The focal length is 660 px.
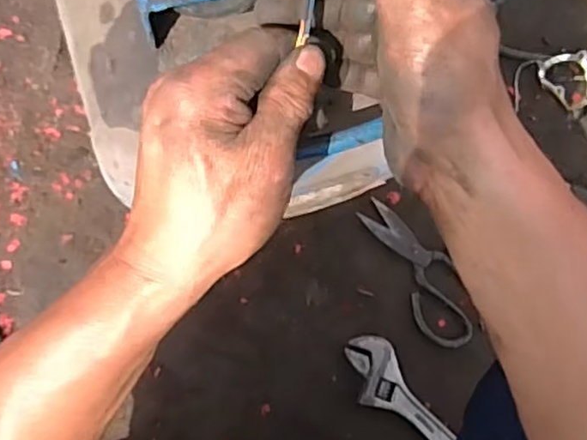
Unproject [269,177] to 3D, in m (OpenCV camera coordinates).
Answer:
(-0.009, -0.017, 0.273)

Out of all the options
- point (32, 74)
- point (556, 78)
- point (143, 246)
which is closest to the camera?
point (143, 246)

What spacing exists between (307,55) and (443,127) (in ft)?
0.237

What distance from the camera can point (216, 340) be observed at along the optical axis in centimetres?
71.5

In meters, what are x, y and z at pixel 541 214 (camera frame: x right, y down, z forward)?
(0.101, -0.002, 0.261)

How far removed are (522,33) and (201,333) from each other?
21.20 inches

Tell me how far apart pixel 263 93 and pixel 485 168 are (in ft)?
0.321

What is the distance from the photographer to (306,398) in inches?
28.63

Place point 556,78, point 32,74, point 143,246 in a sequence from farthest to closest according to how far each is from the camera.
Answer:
1. point 556,78
2. point 32,74
3. point 143,246

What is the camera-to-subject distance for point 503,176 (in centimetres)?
25.6

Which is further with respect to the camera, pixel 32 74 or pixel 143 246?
pixel 32 74

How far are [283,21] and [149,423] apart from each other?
1.680 ft

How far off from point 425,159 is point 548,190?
2.01 inches

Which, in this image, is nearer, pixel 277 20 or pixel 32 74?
pixel 277 20

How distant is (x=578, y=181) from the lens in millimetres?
790

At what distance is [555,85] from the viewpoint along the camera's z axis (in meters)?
0.803

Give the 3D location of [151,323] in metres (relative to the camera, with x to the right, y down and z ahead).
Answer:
(-0.058, 0.043, 0.283)

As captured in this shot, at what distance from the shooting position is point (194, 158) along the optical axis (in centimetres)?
26.4

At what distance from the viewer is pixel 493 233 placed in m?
0.271

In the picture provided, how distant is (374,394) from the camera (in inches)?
28.26

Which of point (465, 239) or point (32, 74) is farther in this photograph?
point (32, 74)

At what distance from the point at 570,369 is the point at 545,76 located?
587 mm

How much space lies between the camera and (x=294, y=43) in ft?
0.946
